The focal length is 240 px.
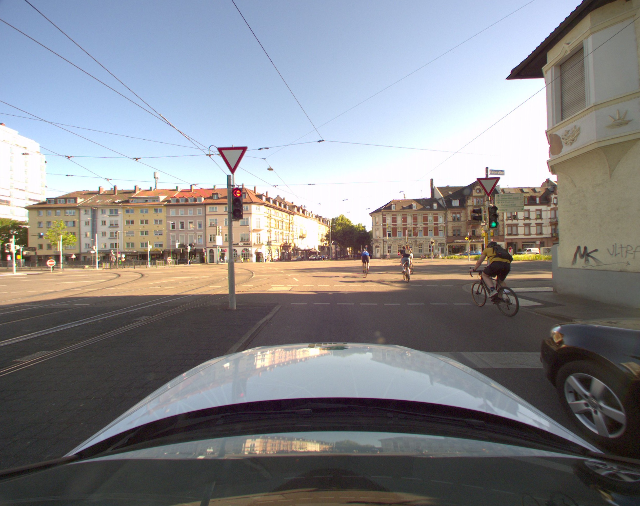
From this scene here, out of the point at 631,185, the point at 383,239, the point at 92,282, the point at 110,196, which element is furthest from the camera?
the point at 110,196

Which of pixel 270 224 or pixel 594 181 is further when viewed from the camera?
pixel 270 224

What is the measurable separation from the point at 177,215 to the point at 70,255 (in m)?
27.9

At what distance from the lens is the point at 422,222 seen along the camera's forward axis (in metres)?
57.5

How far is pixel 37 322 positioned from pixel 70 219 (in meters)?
77.9

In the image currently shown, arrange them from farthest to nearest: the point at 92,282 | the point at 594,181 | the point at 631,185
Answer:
the point at 92,282 → the point at 594,181 → the point at 631,185

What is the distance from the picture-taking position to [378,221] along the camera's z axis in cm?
5821

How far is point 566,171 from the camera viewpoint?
7.05m

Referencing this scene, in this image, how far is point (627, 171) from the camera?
577 cm

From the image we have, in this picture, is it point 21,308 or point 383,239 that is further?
point 383,239

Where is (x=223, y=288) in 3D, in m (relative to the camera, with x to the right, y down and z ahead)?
(-4.30, 1.57, 10.18)

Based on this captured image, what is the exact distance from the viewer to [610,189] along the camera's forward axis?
20.0 ft

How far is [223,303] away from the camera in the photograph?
7202 millimetres

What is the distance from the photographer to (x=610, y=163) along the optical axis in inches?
239

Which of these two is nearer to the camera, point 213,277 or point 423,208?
point 213,277

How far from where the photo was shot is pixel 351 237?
6959 centimetres

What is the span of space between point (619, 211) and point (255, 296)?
33.2ft

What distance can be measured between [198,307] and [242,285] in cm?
435

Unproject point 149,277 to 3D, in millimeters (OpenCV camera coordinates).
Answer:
(-12266, 1788, 16809)

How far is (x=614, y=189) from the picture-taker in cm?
603

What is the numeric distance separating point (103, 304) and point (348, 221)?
65.7 m

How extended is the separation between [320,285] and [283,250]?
5916 cm

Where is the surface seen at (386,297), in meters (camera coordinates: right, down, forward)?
(2.08, 1.51, 7.97)
